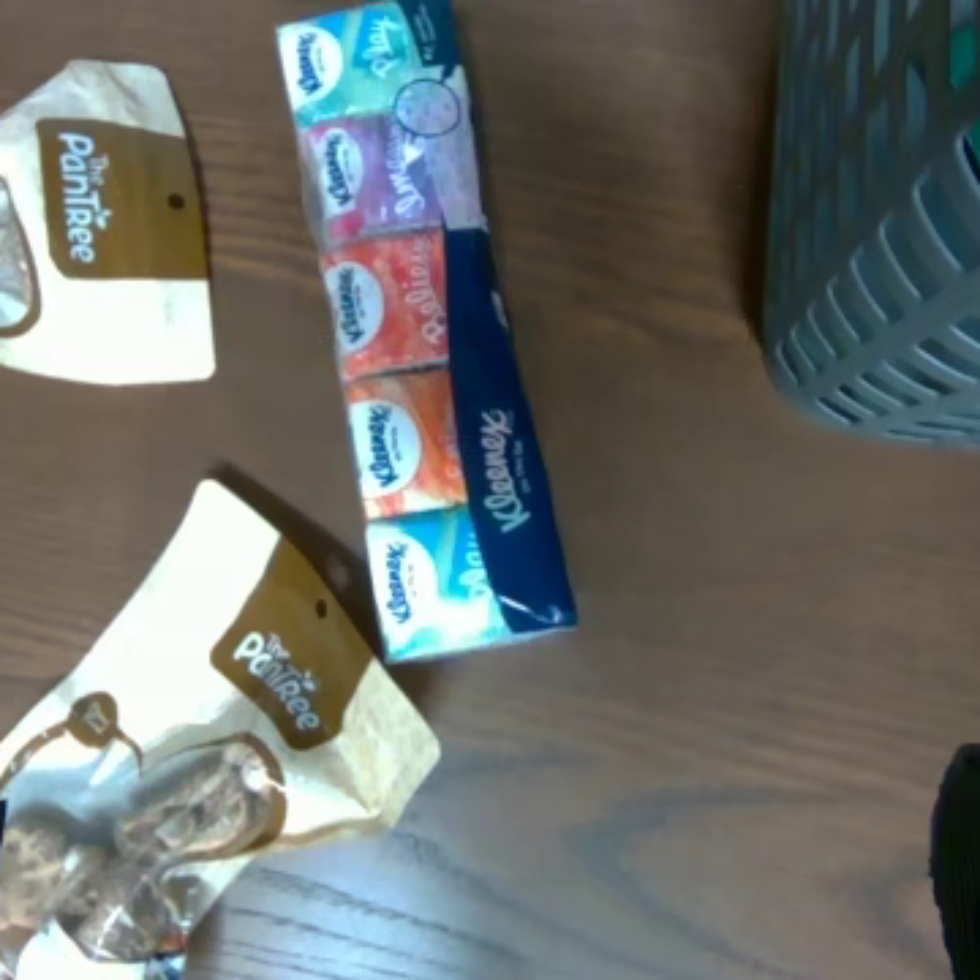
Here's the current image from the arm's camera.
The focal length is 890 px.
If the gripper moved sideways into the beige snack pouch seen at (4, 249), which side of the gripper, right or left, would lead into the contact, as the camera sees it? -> left
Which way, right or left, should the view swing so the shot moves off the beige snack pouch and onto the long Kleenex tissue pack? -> right
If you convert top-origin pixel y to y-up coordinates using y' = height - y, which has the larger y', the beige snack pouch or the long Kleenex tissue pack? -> the beige snack pouch
